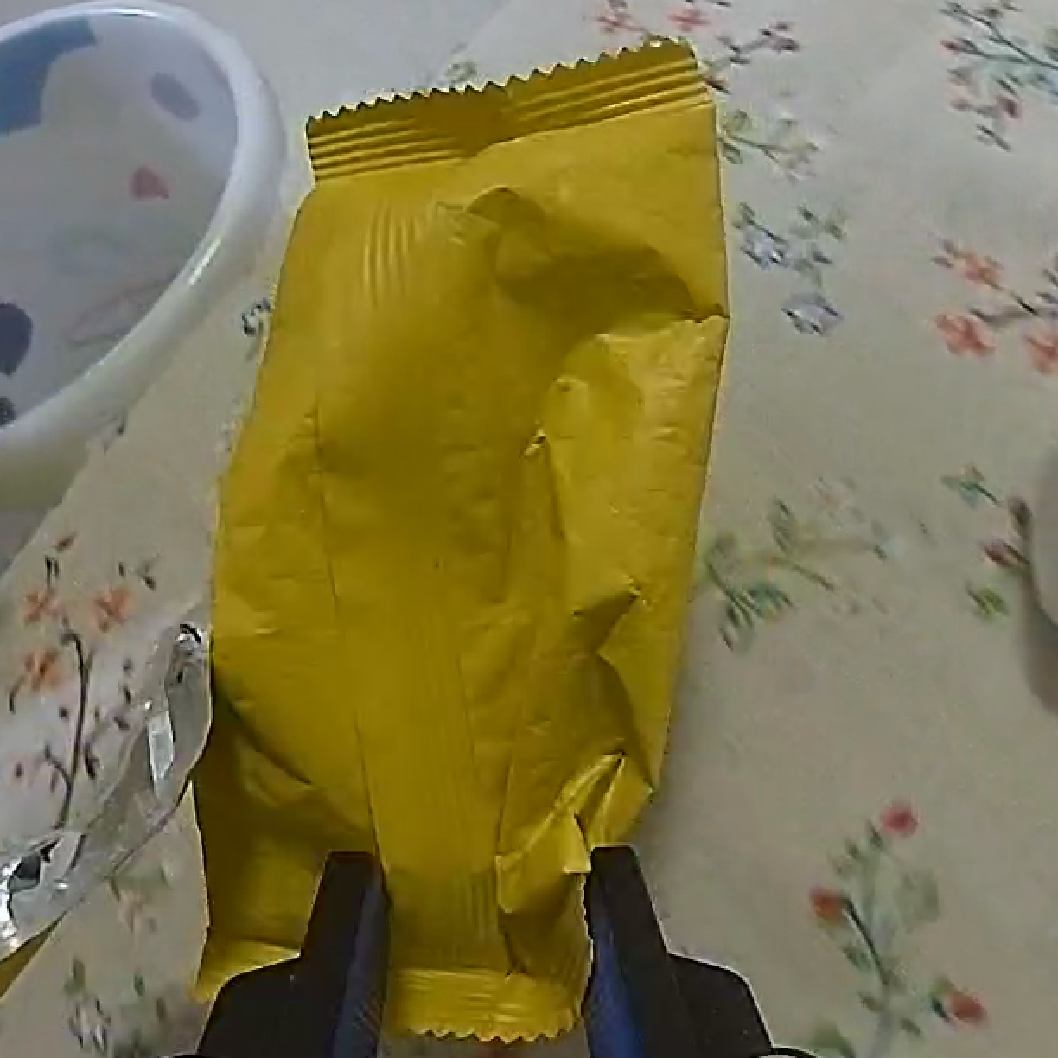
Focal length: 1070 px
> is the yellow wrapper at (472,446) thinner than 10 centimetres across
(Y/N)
Y
